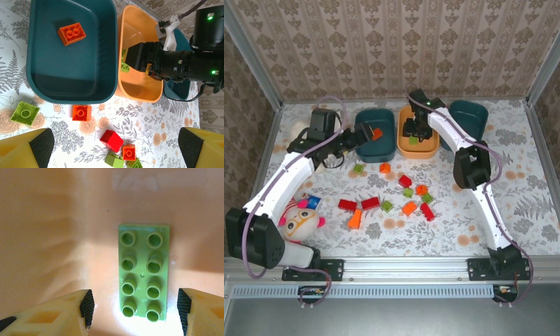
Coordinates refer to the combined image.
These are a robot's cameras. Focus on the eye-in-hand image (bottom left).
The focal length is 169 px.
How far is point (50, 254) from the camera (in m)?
0.10
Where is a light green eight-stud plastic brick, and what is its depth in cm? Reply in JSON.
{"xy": [144, 272], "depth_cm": 10.6}
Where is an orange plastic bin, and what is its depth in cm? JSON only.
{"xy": [38, 193], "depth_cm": 8.9}
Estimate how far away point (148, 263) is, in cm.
10.2
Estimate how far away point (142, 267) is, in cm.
10.6
